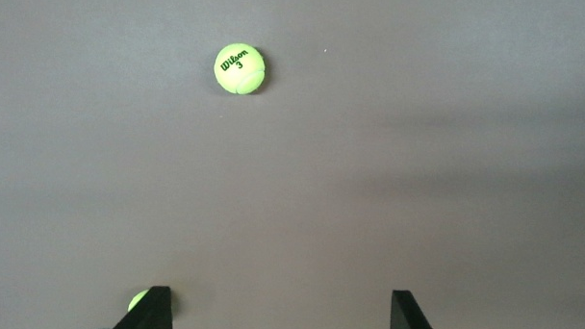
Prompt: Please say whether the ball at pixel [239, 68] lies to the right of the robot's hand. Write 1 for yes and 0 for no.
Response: 0

